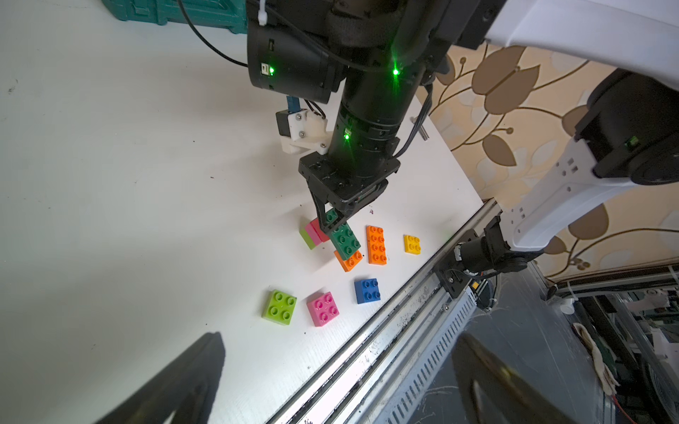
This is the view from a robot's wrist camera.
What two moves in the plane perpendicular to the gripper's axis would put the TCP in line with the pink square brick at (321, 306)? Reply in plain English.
Shift 0.020 m left and 0.160 m down.
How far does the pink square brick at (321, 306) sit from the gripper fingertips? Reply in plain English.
0.230 m from the fingertips.
